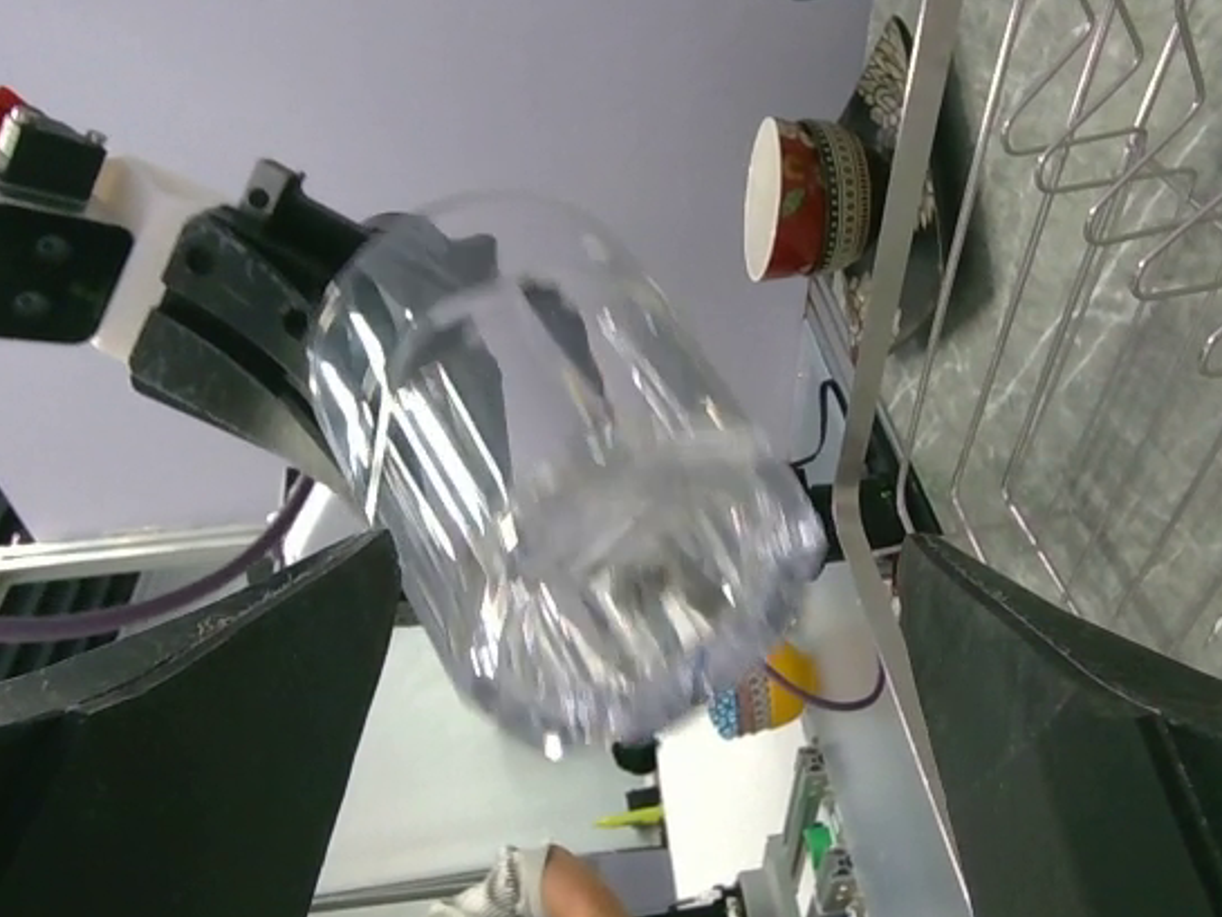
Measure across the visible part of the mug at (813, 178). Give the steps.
True size ≈ 10.2 cm
Edges: (813, 122), (813, 274)
Apparent size = 274 - 122 = 152 px
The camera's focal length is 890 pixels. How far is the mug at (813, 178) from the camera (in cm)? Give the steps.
Distance = focal length · true size / apparent size = 890 · 10.2 / 152 = 59.7 cm
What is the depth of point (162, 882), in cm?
8.2
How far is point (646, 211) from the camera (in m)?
0.820
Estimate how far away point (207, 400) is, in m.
0.244
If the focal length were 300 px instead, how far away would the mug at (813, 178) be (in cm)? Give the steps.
Distance = focal length · true size / apparent size = 300 · 10.2 / 152 = 20.1 cm
